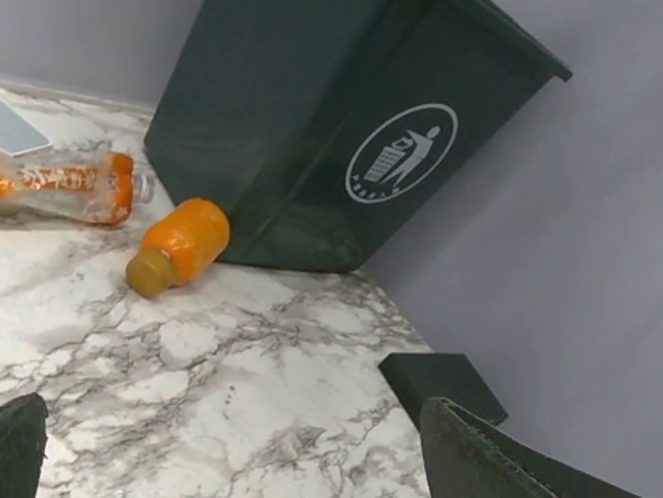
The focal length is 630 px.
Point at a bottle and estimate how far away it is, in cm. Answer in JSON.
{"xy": [183, 244], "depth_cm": 58.1}
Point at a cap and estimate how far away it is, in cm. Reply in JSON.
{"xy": [151, 269], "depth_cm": 56.0}
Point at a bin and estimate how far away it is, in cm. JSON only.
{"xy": [343, 76], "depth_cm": 53.4}
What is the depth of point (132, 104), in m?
0.838
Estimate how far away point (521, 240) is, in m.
0.781
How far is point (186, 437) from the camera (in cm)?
49.4
